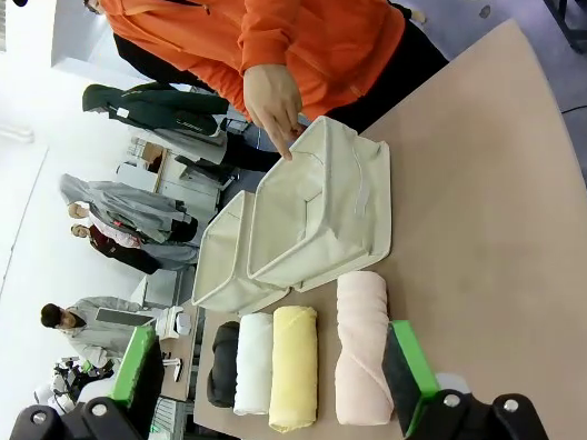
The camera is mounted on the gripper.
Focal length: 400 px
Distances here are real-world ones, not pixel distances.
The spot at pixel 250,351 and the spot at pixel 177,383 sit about 161 centimeters from each other.
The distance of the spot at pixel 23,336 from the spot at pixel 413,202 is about 529 centimeters.
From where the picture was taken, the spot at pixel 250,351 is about 78 centimeters away.
